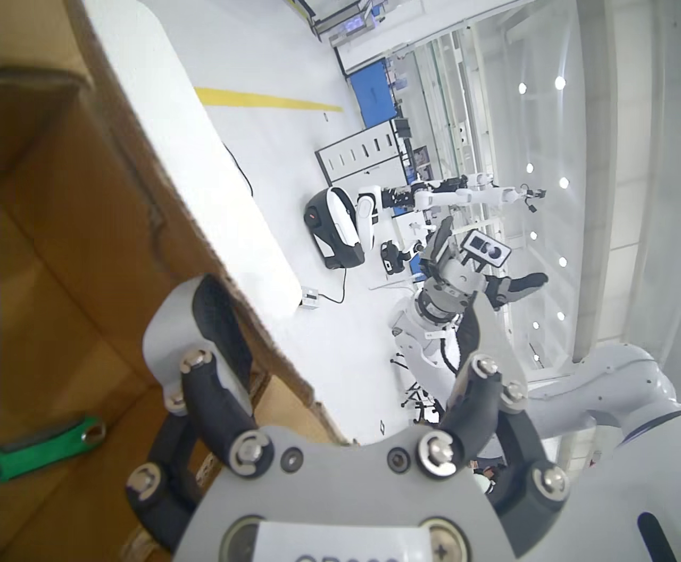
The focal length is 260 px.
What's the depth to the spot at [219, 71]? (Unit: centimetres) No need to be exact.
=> 150
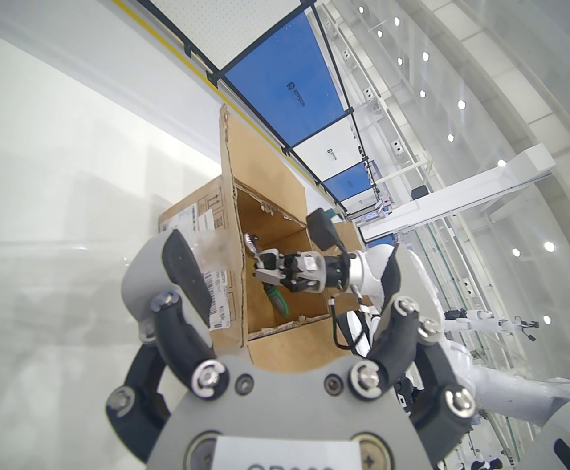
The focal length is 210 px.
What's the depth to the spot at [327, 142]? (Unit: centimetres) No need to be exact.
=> 322
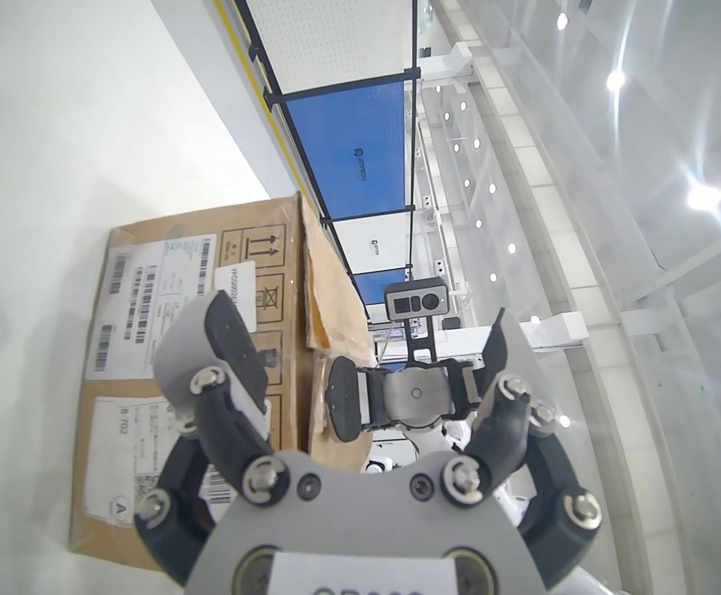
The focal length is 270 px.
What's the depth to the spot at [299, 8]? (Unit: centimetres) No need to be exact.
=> 154
